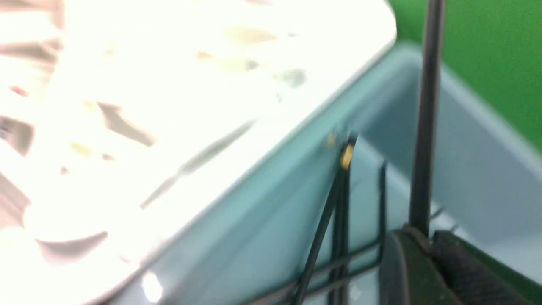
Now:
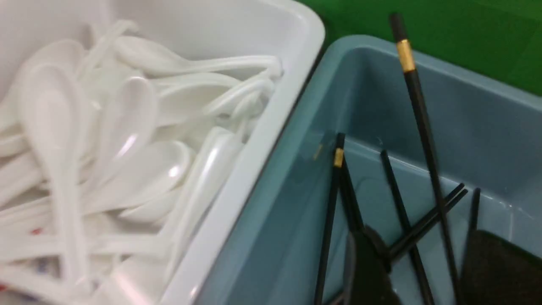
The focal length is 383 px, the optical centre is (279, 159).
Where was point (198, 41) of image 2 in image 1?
out of view
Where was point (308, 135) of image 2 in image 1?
[352, 114]
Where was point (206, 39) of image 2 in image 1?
out of view
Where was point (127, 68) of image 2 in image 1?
out of view
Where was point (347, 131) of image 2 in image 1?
[363, 132]
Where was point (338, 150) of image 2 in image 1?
[349, 146]
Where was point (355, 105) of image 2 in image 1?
[387, 109]
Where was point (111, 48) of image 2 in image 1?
out of view
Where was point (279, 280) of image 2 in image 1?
[248, 253]
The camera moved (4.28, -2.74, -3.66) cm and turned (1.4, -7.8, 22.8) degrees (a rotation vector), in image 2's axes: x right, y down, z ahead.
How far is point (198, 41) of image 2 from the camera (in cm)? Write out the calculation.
In image 1: out of view, so can't triangulate
Depth ≈ 36.3 cm
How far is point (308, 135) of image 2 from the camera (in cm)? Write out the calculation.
In image 1: (352, 114)
Lens distortion: small
With the camera's turn undone = (352, 114) rotated by (-1.4, 7.8, -22.8) degrees = (384, 86)
Shift in x = 384 - 308 = 76 px
Pixels from centre = 384 - 279 = 105 px
Depth = (focal length · move right - pixels from centre · move ahead) / shift = (383 · 4.28 - 105 · (-3.66)) / 76 = (1639.24 - (-384.3)) / 76 = 2023.54 / 76 = 26.6 cm
